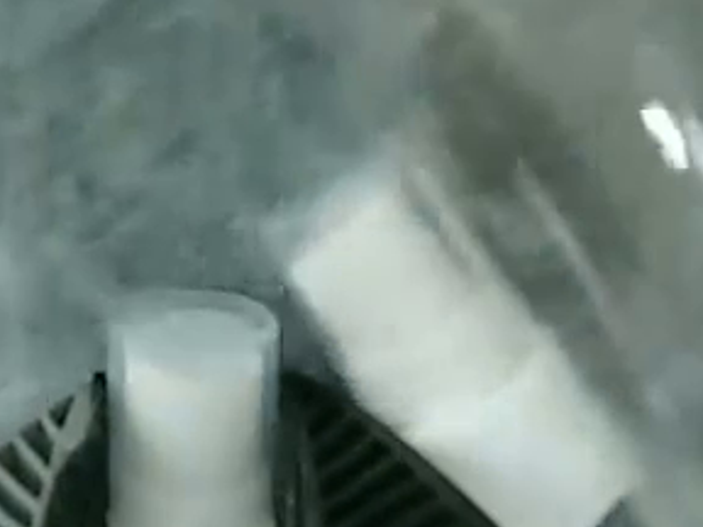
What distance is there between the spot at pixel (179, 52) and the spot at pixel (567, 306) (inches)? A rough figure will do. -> Roughly 2 in.
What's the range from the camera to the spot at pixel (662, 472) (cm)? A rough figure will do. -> About 13 cm.
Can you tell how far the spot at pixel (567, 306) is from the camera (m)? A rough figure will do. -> I'd estimate 0.12 m.
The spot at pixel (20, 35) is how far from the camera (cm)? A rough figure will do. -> 11 cm.
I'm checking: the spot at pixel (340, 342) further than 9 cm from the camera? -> Yes.
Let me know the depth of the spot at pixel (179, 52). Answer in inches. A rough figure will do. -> 4 in.
